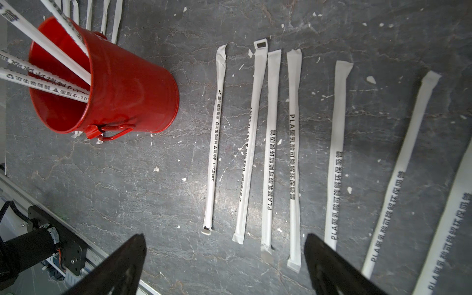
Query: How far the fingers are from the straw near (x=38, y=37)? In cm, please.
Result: 19.2
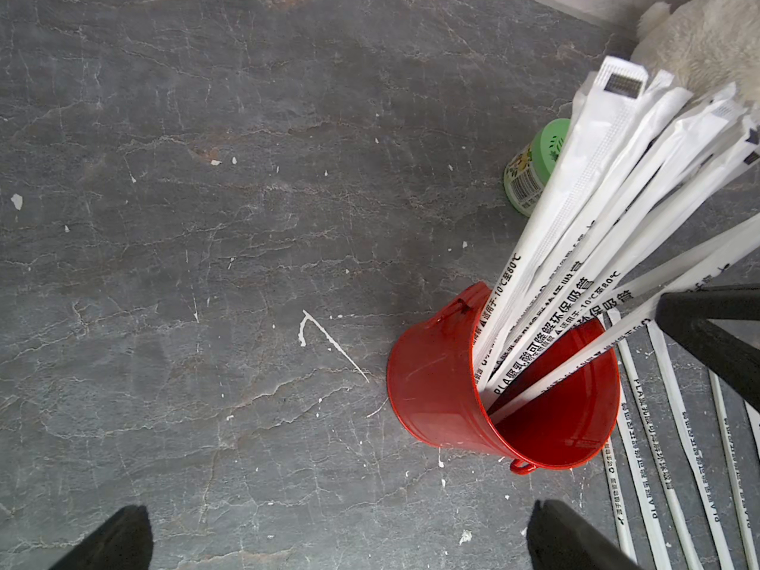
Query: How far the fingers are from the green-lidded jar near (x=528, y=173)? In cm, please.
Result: 33.5
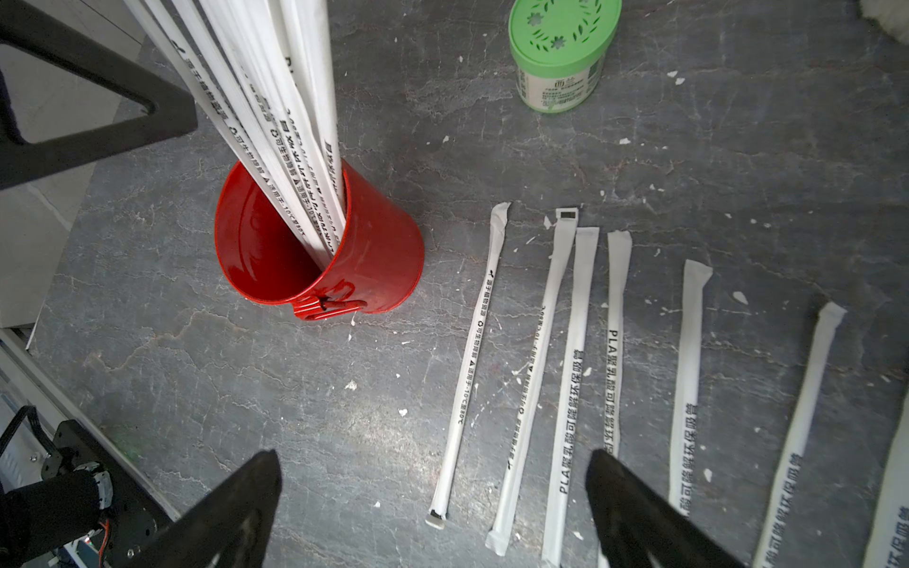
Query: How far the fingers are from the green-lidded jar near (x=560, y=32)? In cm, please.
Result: 24.4
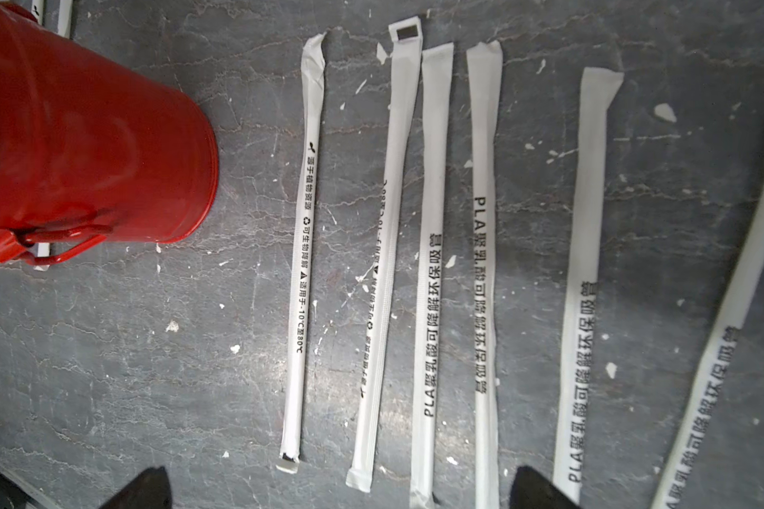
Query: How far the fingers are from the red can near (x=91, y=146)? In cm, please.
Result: 15.6
